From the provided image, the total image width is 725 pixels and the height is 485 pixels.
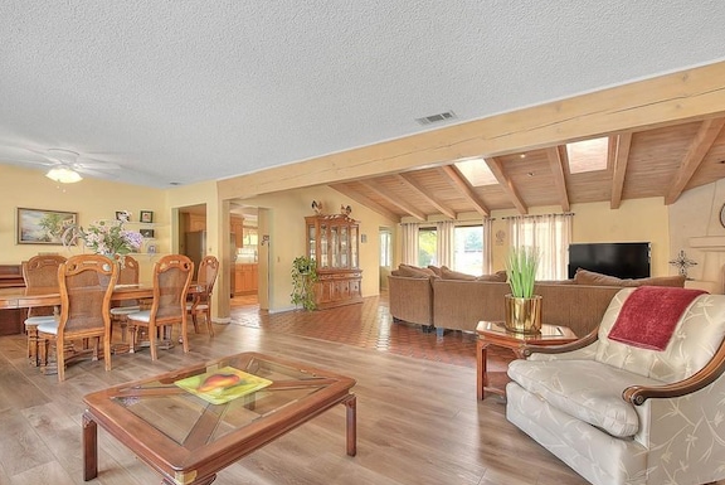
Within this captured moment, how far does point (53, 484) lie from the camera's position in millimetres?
1532

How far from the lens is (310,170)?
4.54 metres

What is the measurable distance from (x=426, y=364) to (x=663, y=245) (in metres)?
6.17

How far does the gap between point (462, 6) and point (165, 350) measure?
4156 millimetres

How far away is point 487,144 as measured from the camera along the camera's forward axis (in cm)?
319

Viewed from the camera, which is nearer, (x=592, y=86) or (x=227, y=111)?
(x=592, y=86)

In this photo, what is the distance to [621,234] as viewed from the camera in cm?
700

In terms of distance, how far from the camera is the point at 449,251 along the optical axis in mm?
9046

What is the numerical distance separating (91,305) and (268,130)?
7.67 feet

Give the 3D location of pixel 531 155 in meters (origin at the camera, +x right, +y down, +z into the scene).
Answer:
(2.82, -1.44, 5.72)

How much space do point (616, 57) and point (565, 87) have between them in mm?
411

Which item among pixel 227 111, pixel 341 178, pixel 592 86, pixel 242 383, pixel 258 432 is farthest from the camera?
pixel 341 178

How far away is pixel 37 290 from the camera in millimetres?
3278

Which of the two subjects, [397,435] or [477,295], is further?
[477,295]

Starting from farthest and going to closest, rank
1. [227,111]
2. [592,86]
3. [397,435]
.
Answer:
[227,111], [592,86], [397,435]

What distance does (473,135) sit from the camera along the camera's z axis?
326 centimetres

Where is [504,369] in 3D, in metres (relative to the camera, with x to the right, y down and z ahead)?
(1.30, 1.17, 3.09)

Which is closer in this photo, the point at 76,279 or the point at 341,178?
the point at 76,279

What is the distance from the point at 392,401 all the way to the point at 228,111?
283cm

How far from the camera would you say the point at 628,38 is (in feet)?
6.72

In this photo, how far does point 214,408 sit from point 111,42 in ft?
7.23

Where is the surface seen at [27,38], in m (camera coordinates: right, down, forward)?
(-1.97, -1.20, 2.03)

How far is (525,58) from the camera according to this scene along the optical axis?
2.27m
